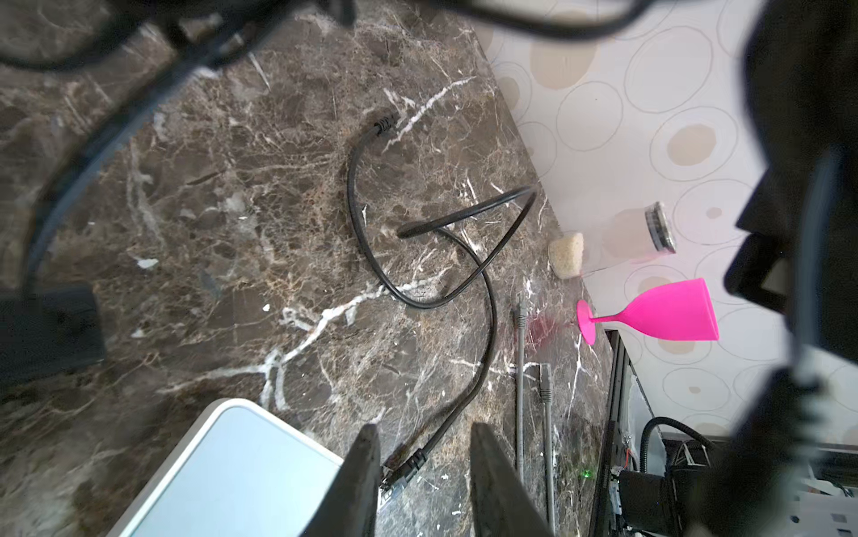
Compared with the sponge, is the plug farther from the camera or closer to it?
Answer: closer
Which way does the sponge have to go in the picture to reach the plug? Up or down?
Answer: down
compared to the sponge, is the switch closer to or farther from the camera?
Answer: closer
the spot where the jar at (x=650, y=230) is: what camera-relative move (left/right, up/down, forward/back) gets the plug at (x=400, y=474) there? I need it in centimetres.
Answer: 31.5 to the right; 17.3 up; 19.7 forward
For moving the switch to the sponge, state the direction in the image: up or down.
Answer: up
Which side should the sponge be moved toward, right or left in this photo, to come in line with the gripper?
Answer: left
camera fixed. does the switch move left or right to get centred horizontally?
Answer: right
